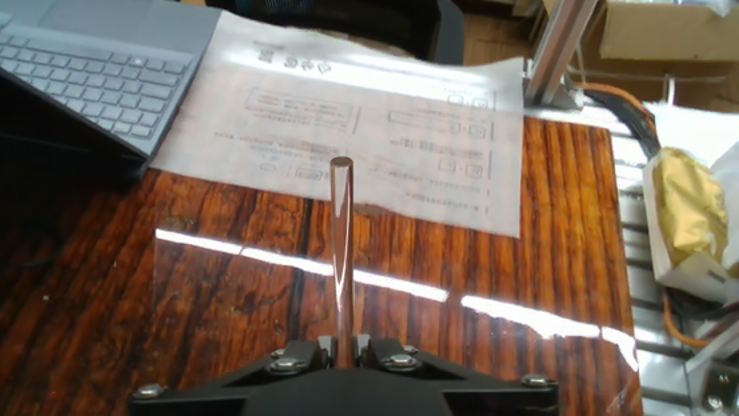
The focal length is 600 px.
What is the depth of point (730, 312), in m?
0.42
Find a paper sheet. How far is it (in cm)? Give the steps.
Location: (302, 99)
Edge pixels: (192, 87), (520, 148)
Apparent size = √((520 - 192)² + (148 - 87)²) = 334 px
Actual size ≈ 34.2 cm
Distance = focal length · actual size / apparent size = 600 · 34.2 / 334 = 61.4 cm
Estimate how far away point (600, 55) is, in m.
1.55
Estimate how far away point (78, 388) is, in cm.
43.3
